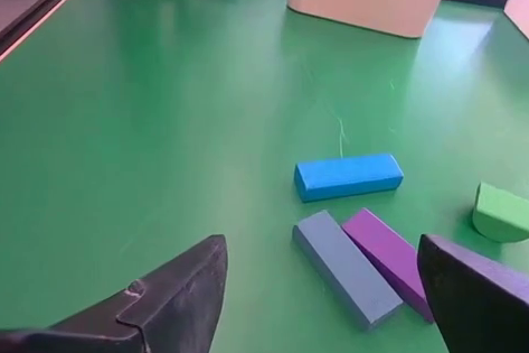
Of the two ends of the x-interval covering the small green block @ (503,212) and the grey-blue bar @ (346,269), which, left or right, is set by the small green block @ (503,212)?
=> right
If the small green block @ (503,212) is dragged toward the blue bar @ (349,175), which side of the small green block @ (503,212) leads, right or left?
=> left
Would turning the camera left reduce the error in centring the blue bar @ (349,175)?
=> no
